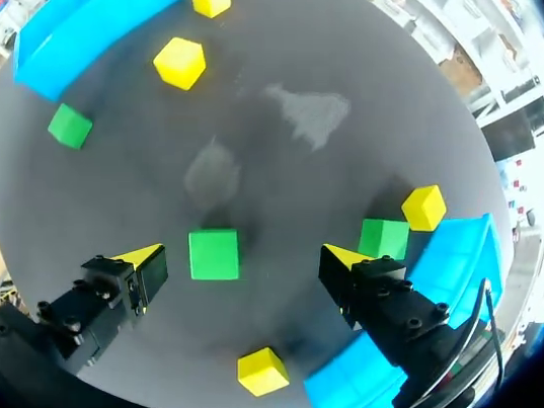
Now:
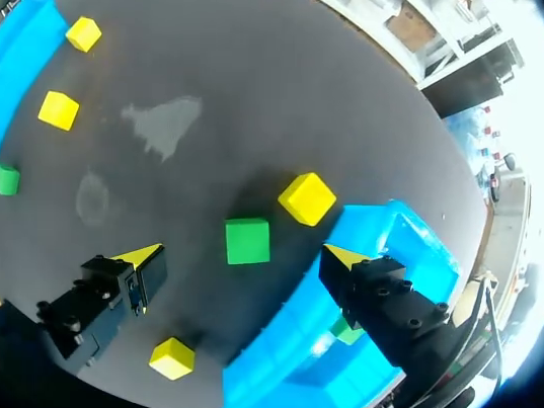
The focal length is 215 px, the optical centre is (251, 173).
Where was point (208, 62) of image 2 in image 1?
[351, 69]
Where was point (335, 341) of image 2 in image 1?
hidden
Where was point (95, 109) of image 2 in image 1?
[229, 77]
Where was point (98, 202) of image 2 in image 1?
[221, 180]
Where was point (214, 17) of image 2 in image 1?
[347, 30]
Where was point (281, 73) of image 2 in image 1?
[405, 97]
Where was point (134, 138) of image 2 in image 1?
[281, 119]
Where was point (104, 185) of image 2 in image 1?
[235, 162]
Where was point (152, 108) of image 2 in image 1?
[302, 95]
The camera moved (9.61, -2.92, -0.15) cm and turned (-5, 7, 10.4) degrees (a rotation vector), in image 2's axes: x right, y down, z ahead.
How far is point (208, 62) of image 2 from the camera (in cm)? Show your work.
Same point in image 1: (351, 69)
Lens distortion: too large to triangulate
Depth ≈ 17.9 cm
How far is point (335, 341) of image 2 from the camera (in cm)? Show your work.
Same point in image 1: hidden, so can't triangulate
Depth ≈ 16.2 cm
